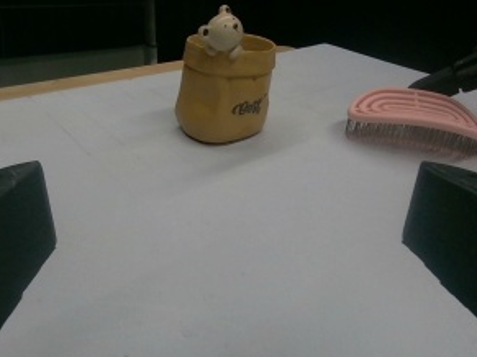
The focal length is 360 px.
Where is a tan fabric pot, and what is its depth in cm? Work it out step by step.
Pixel: (222, 105)
Edge pixels: (181, 81), (267, 94)
Apparent span = sqrt((267 - 181)^2 + (94 - 81)^2) = 87 px
Actual span: about 7.4 cm
Depth = focal length * actual span / apparent span = 360 * 7.4 / 87 = 30.6 cm
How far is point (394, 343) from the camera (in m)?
0.16
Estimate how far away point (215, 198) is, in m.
0.25
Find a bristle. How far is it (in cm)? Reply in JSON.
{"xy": [430, 140], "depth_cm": 34.3}
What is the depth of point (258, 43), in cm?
31.8
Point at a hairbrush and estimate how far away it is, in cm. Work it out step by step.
Pixel: (407, 118)
Edge pixels: (449, 155), (458, 102)
Apparent span = sqrt((458 - 449)^2 + (155 - 102)^2) = 54 px
Actual span: about 5.1 cm
Depth = focal length * actual span / apparent span = 360 * 5.1 / 54 = 34.0 cm
